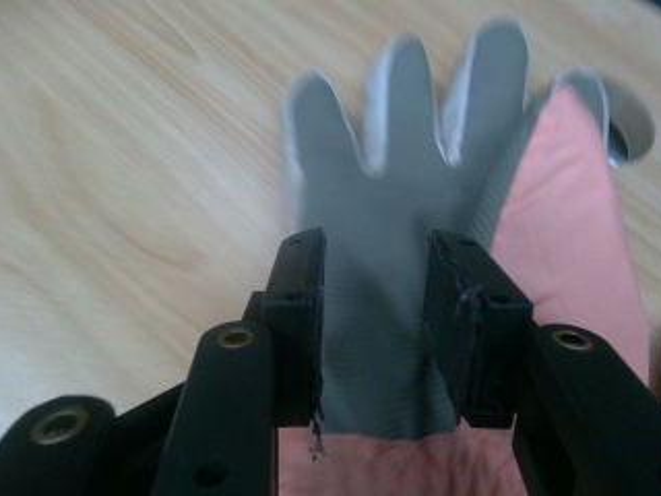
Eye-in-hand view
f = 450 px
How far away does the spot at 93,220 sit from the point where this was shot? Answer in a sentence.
The spot at 93,220 sits about 15.6 centimetres away.
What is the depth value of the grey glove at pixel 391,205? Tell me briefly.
Somewhere near 15.4 centimetres.
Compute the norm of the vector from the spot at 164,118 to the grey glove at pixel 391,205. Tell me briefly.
Just about 9.6 centimetres.
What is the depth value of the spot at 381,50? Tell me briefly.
Roughly 19.9 centimetres.
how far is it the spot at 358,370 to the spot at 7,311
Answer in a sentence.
The distance is about 11.3 centimetres.
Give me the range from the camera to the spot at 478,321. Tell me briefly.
About 7.4 centimetres from the camera.
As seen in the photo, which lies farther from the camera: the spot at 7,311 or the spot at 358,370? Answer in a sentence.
The spot at 7,311 is further away.
